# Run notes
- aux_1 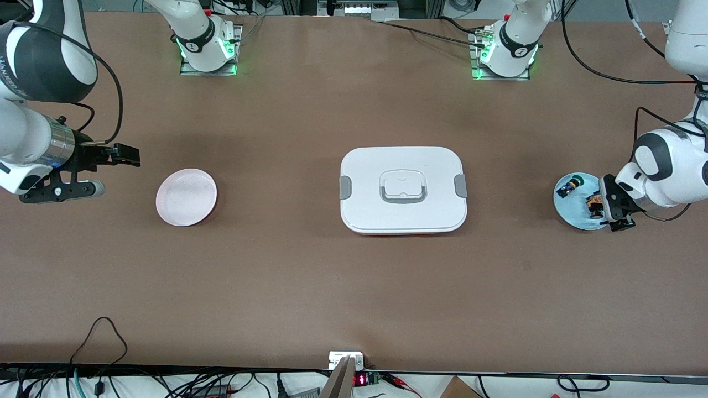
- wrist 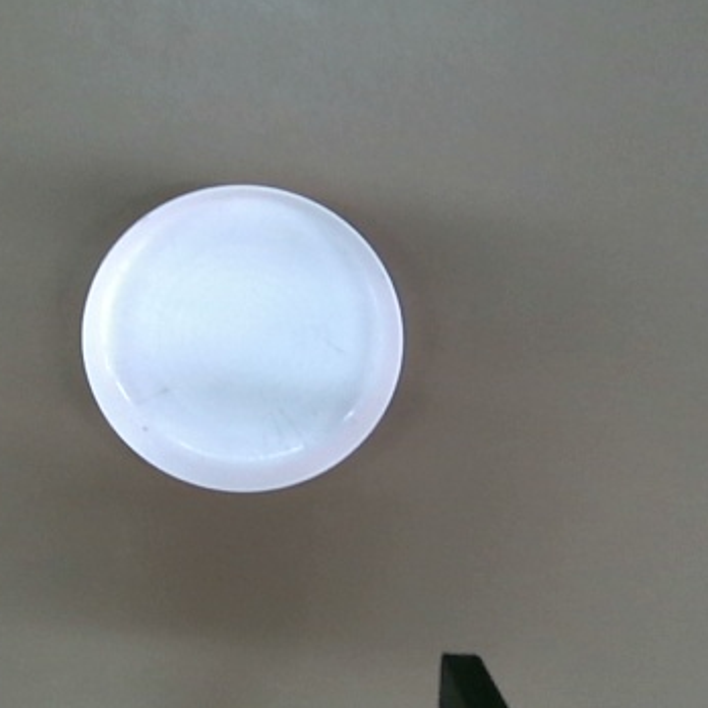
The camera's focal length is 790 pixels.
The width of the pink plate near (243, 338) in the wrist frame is 18.6 cm.
